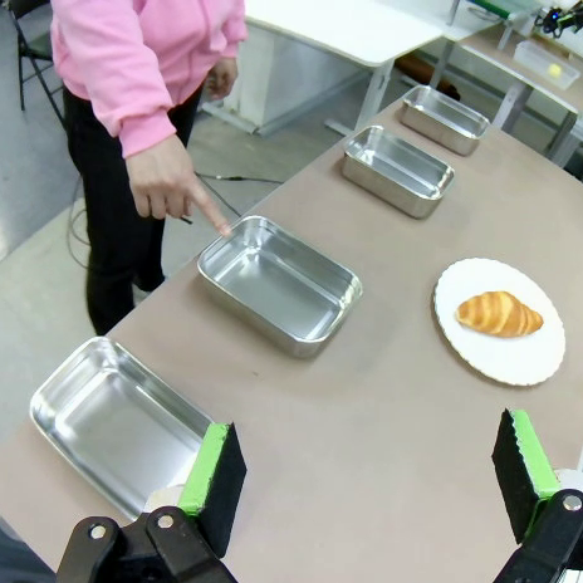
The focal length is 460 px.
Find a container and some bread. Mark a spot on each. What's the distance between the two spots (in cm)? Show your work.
Container: pixel (260, 317), depth: about 50.9 cm
Bread: pixel (499, 314), depth: about 61.1 cm
Offset in the image plane: about 31.4 cm
Depth offset = 61.1 - 50.9 = 10.2 cm
Distance = sqrt(offset in the image plane^2 + depth offset^2) = sqrt(31.4^2 + 10.2^2) = 33.0 cm
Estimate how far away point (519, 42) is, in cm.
168.1
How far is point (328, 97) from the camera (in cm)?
253.1
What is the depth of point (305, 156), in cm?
219.1
